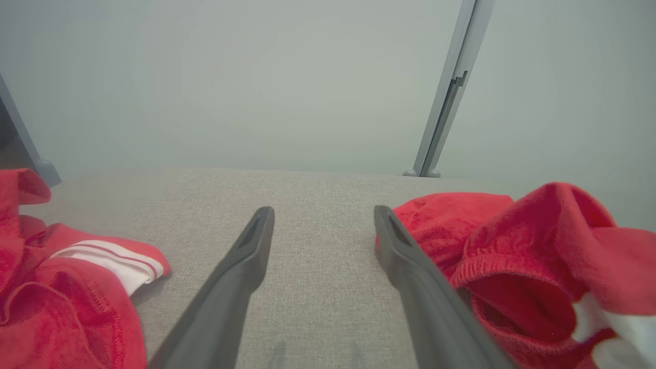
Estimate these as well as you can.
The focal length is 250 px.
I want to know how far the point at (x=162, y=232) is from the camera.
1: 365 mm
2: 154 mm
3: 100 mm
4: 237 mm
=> 4: 237 mm
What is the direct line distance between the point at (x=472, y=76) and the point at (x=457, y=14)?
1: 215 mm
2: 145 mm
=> 2: 145 mm
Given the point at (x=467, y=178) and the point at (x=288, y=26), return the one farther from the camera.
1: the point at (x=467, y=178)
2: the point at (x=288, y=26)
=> 1: the point at (x=467, y=178)
